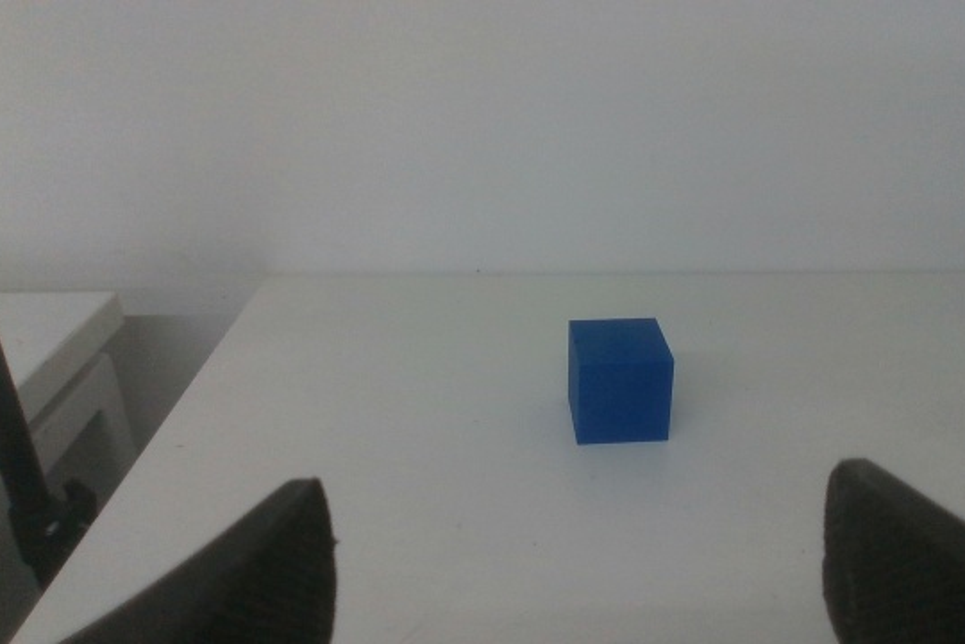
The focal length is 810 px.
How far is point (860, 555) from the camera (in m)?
0.106
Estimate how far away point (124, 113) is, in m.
0.592
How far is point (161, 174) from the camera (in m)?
0.613
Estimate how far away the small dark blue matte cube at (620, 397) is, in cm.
44.9
